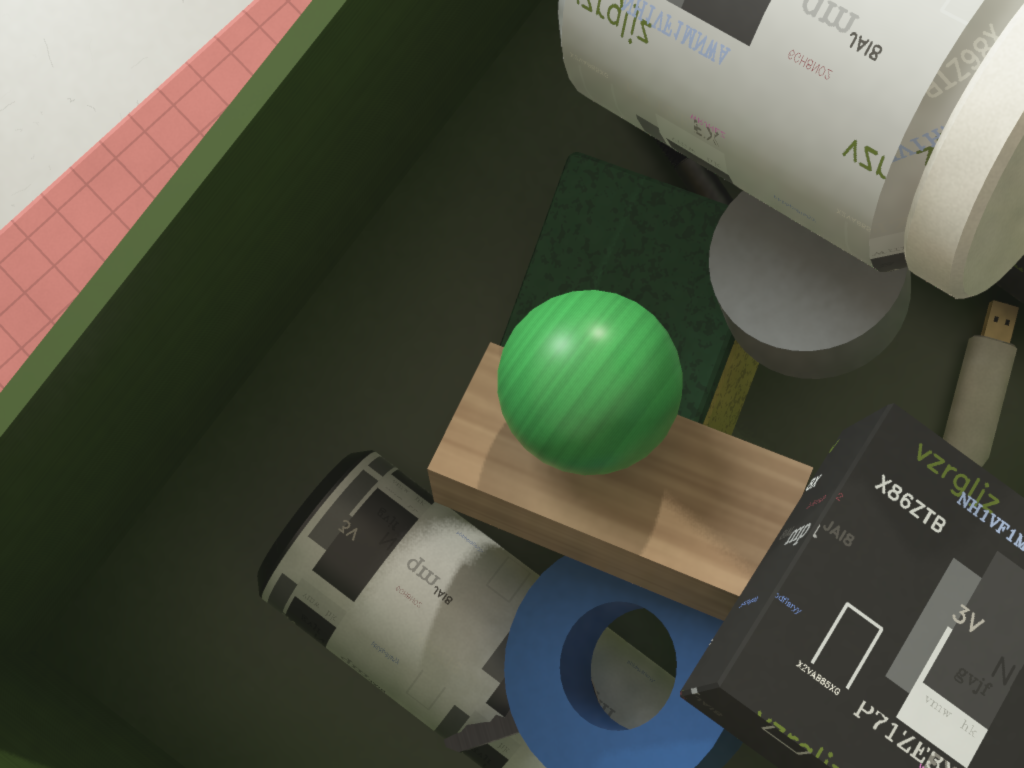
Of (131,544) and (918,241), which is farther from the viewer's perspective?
(131,544)

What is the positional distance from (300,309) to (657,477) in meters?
0.162

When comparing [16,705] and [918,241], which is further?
[16,705]

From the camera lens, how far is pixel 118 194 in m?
0.531

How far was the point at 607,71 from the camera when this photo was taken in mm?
385

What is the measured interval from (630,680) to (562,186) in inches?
5.49

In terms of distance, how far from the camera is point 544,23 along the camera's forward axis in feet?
1.754

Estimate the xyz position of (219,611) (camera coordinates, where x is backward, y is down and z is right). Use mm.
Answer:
(-512, 69, -89)

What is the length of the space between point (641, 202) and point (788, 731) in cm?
16.8

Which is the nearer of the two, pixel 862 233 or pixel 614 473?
pixel 862 233

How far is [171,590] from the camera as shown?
513mm

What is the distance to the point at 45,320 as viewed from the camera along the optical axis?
0.526 m

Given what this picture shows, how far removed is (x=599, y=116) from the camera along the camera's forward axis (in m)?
0.531

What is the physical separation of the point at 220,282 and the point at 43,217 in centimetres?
13.4

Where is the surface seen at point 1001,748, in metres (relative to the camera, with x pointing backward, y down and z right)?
(-0.365, 0.079, 0.106)

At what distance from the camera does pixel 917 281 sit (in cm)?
52.5

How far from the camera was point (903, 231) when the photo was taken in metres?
0.361
